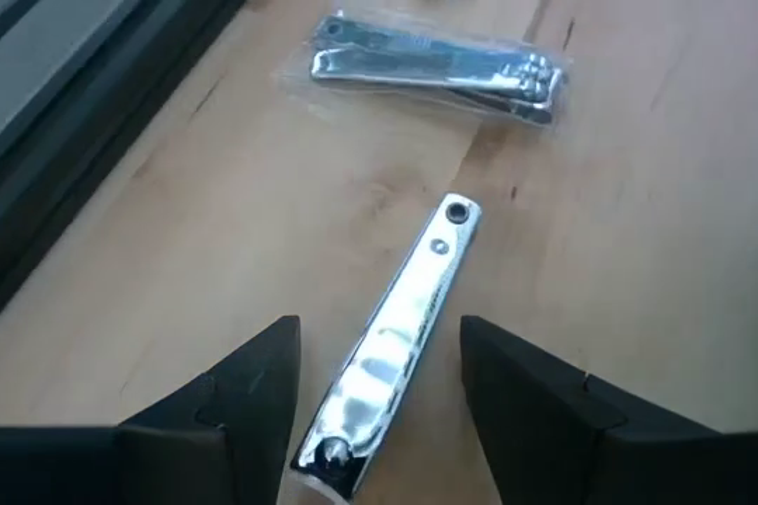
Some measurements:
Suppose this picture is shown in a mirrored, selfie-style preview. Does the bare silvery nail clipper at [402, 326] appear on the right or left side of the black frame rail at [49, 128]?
left
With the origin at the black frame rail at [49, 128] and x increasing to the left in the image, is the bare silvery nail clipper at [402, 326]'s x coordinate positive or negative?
negative
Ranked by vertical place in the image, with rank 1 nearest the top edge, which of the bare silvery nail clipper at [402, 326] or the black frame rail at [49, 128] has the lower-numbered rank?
the black frame rail
